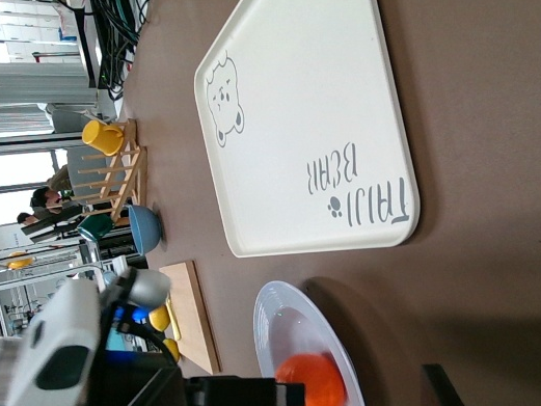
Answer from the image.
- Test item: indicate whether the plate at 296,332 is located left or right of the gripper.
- left
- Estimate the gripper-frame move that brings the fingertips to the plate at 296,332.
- left by 2.4 cm; down by 9.4 cm; forward by 27.8 cm
